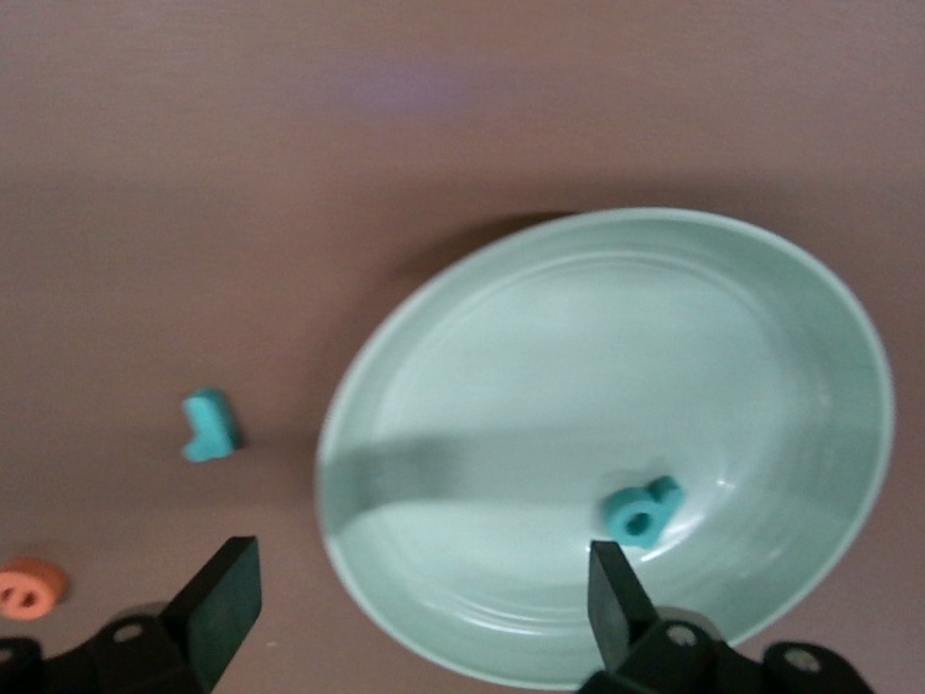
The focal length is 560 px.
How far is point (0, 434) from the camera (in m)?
0.201
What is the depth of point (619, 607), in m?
0.117
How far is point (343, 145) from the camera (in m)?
0.169
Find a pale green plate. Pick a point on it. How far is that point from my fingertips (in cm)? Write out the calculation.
Where the fingertips would meet: pixel (429, 552), depth ≈ 16.4 cm
Pale green plate: pixel (477, 376), depth ≈ 19.4 cm
Forward = object depth − fingertip depth = 19.4 − 16.4 = 3.0 cm
Right of the fingertips ≈ 1.5 cm
Down from the fingertips ≈ -5.0 cm
Distance = √(forward² + right² + down²) = √(3.0² + 1.5² + (-5.0)²) = 6.0 cm
